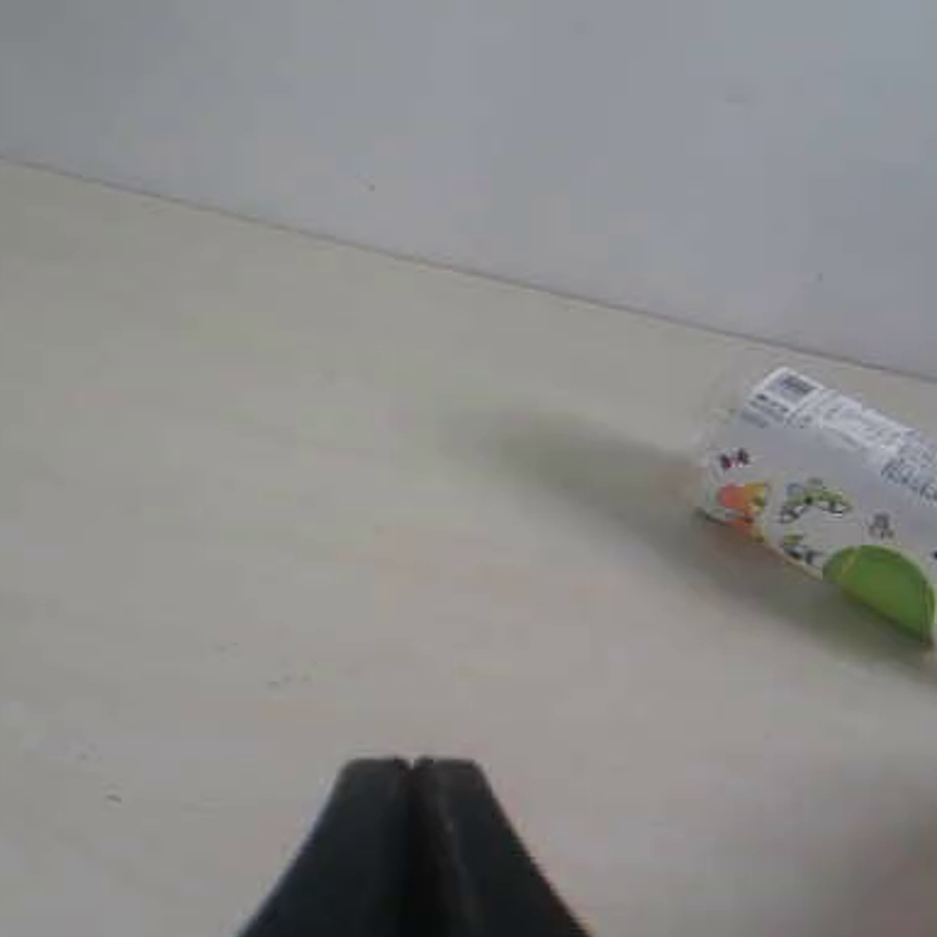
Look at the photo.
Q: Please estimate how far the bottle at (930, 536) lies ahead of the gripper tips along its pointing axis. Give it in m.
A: 0.316 m.
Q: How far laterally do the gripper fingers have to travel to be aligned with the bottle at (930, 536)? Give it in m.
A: 0.191 m to the right.
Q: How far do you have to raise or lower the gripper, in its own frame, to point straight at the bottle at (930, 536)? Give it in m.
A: 0.087 m down.
